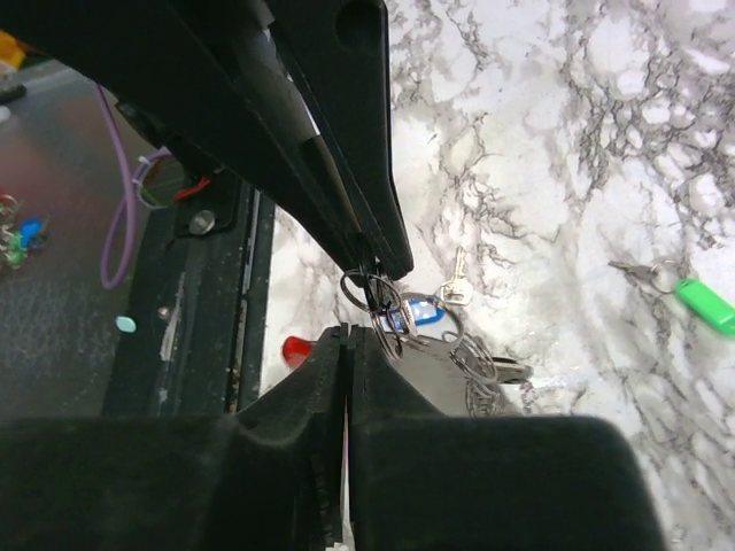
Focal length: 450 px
When the wrist drifts right in the image from above the green-tagged key at <713, 309>, is it going toward or away from the red-tagged key at <294, 350>? away from
Suppose I flip the picture like a mirror. Where does the green-tagged key at <713, 309> land relative to the silver key at <455, 292>: right or left? left
For a viewer looking at a mirror reflection of this photo, which item sits on the right-hand side, the silver key at <455, 292> or the red-tagged key at <294, 350>? the red-tagged key
